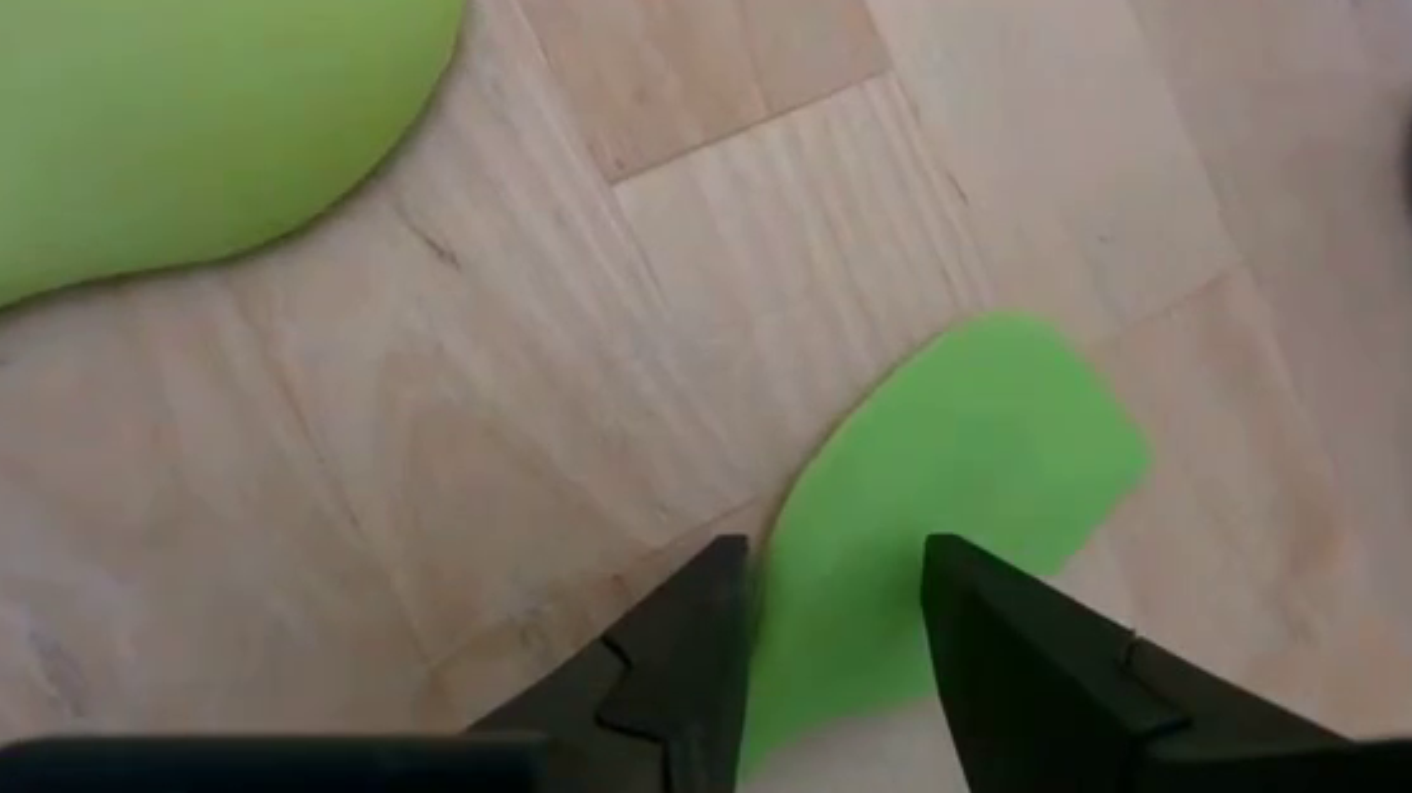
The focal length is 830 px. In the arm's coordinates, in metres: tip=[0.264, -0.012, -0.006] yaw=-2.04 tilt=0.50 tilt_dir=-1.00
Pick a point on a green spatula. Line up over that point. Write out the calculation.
Green spatula: pixel (956, 485)
Spot straight below the gripper: (818, 564)
Offset right in the image ≈ 0.021 m
Offset up in the image ≈ 0.011 m
Image right, in the arm's axes = (cos(yaw), sin(yaw)) = (cos(-2.04), sin(-2.04)) = (-0.452, -0.892)
Image up, in the arm's axes = (-sin(yaw), cos(yaw)) = (0.892, -0.452)
Move = offset right · image right + offset up · image up = 0.021 · (-0.452, -0.892) + 0.011 · (0.892, -0.452) = (0.000, -0.024) m
New position = tip + move = (0.264, -0.012) + (0.000, -0.024) = (0.264, -0.036) m
Distance to move = √(0.000² + (-0.024)²) = 0.024 m
Lined up already (within 0.02 m)? 0.024 ≥ 0.02, so no
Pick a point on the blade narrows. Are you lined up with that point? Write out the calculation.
Blade narrows: pixel (832, 611)
Spot straight below the gripper: (818, 564)
Offset right in the image ≈ 0.002 m
Offset up in the image ≈ -0.007 m
Image right, in the arm's axes = (cos(yaw), sin(yaw)) = (cos(-2.04), sin(-2.04)) = (-0.452, -0.892)
Image up, in the arm's axes = (-sin(yaw), cos(yaw)) = (0.892, -0.452)
Move = offset right · image right + offset up · image up = 0.002 · (-0.452, -0.892) + (-0.007) · (0.892, -0.452) = (-0.007, 0.001) m
New position = tip + move = (0.264, -0.012) + (-0.007, 0.001) = (0.257, -0.011) m
Distance to move = √((-0.007)² + 0.001²) = 0.007 m
Lined up (within 0.02 m)? 0.007 < 0.02, so yes
